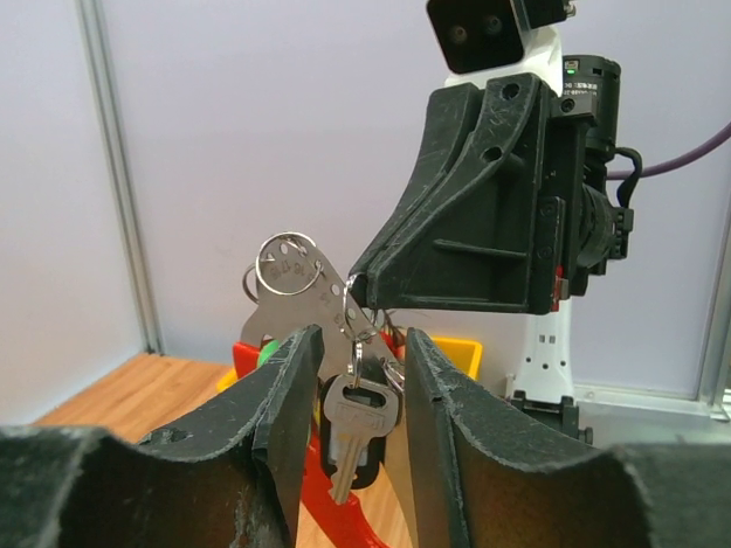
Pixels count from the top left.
The depth of the spot at (303, 439) is 117mm.
The camera's distance to the spot at (78, 83) comes out to 870mm.
Between the spot at (66, 272) and the spot at (309, 392), the distance is 892mm.
Along the camera's viewing axis, the spot at (576, 189) is 218mm out.
Of the spot at (280, 465) and the spot at (66, 272), the camera is farther from the spot at (66, 272).
From the lens, the spot at (709, 418) is about 726mm away.
The spot at (309, 392) sits 126mm from the camera.
Straight-line distance, the spot at (709, 418) to the spot at (78, 83): 1142mm.
